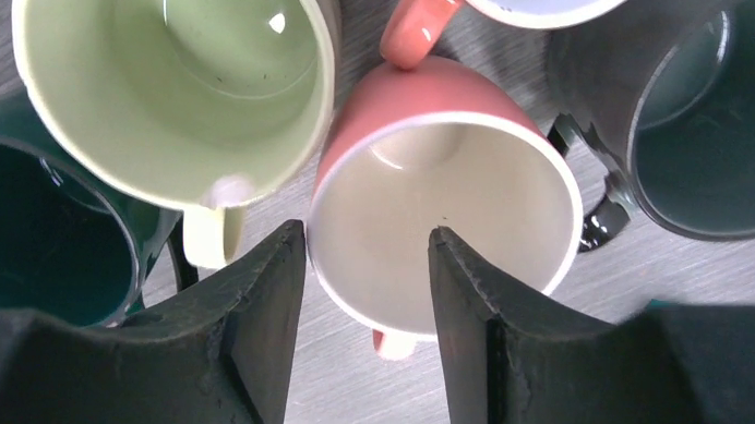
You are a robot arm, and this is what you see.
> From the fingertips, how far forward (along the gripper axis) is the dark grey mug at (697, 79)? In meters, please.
Estimated 0.091 m.
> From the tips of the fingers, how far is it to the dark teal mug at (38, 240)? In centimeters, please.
Something like 16.0 cm.
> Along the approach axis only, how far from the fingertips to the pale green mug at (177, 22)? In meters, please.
Roughly 0.099 m.
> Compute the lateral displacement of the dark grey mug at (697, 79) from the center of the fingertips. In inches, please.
Approximately 6.0 in right.
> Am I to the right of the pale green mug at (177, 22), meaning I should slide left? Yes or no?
yes
